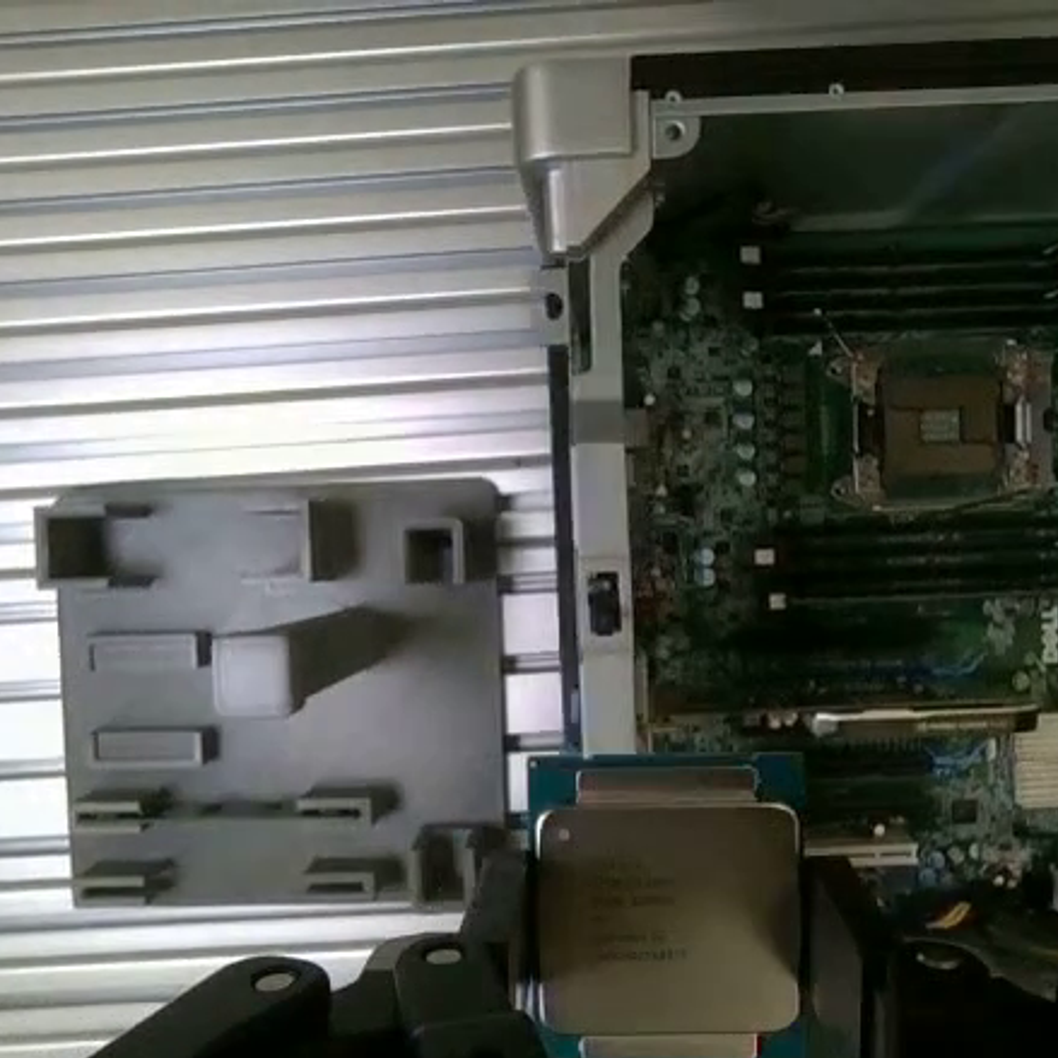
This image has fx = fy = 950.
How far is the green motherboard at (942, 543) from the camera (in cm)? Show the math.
Actual size ≈ 30.4 cm
Edges: (932, 235), (954, 881)
Size in the image = √((954 - 932)² + (881 - 235)²) = 646 px
Depth = focal length × actual size / size in the image = 950 × 30.4 / 646 = 44.7 cm
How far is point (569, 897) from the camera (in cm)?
14.0
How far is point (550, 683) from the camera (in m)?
0.464
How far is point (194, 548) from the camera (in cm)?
45.8
